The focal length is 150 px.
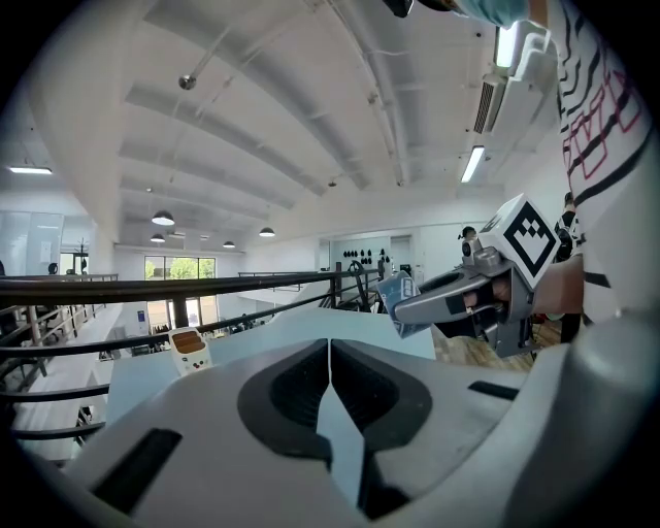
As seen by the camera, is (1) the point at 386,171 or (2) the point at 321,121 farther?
(1) the point at 386,171

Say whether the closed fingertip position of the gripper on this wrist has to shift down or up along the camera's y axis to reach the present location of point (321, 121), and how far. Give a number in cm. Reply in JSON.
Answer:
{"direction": "up", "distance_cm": 264.9}

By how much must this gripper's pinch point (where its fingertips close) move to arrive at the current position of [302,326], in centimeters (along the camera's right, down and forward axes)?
(-15.1, 27.5, 66.6)

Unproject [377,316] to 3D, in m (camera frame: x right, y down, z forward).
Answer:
(0.296, 0.324, 0.912)

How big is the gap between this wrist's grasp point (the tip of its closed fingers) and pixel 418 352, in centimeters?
51.7

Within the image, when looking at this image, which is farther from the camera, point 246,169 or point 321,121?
point 246,169

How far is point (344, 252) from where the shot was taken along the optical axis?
562.3cm

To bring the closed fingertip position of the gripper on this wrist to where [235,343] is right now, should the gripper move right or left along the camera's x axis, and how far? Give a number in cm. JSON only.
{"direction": "left", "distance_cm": 38.8}

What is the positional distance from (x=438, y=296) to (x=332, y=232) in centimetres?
496.1

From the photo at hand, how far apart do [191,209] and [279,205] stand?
3048mm

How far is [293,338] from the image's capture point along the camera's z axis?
61.9 cm

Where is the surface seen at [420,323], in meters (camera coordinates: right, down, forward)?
(0.094, 0.063, 0.144)

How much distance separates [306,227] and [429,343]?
5.189 metres

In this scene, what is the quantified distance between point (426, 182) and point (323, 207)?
3298 millimetres

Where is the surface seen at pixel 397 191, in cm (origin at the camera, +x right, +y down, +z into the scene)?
(199.3, -214.5, 414.9)

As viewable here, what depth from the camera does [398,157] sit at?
9.096 feet

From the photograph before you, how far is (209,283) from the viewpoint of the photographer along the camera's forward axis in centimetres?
62.1

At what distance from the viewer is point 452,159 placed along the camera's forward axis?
2.665 m

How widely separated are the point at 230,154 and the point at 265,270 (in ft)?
13.830

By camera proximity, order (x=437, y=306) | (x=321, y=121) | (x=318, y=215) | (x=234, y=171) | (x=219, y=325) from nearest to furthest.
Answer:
(x=437, y=306) → (x=219, y=325) → (x=321, y=121) → (x=234, y=171) → (x=318, y=215)

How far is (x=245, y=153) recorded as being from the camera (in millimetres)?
2821

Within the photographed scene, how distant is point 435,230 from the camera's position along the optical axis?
3824 millimetres

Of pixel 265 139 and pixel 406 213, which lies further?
pixel 406 213

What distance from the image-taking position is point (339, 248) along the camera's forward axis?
223.42 inches

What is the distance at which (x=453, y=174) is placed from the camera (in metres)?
3.224

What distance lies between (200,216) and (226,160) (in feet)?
8.767

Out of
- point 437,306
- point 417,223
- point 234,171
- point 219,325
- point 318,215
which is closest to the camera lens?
point 437,306
